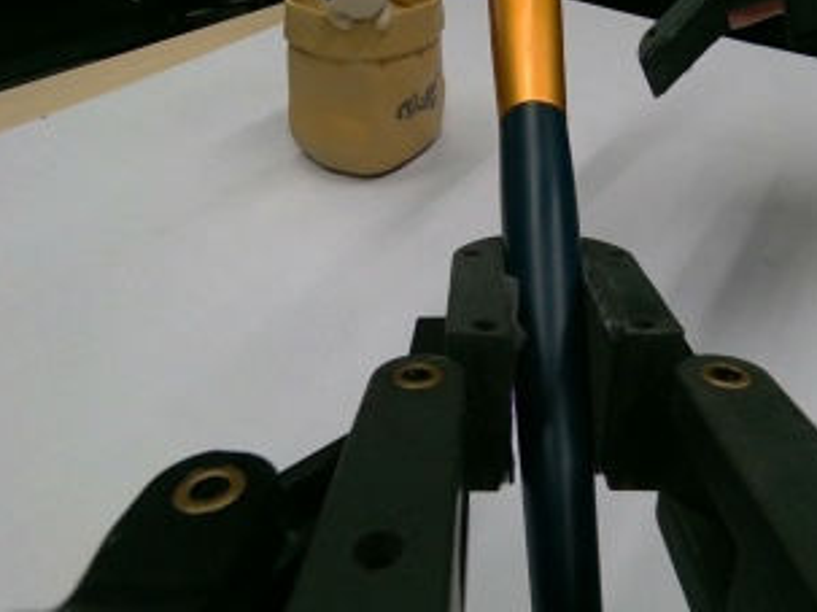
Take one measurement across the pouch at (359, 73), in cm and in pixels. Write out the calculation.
Physical size ~ 7.2 cm
Opposite edges: (289, 78), (440, 69)
Apparent size = sqrt((440 - 289)**2 + (78 - 69)**2) = 151 px
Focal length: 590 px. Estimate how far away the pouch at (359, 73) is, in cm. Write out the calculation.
Distance from the camera = focal length * physical size / apparent size = 590 * 7.2 / 151 = 28.1 cm
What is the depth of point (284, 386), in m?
0.20
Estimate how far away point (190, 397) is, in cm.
19.8
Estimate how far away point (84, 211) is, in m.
0.27
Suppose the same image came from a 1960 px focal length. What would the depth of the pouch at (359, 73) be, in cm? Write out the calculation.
Distance from the camera = focal length * physical size / apparent size = 1960 * 7.2 / 151 = 93.5 cm
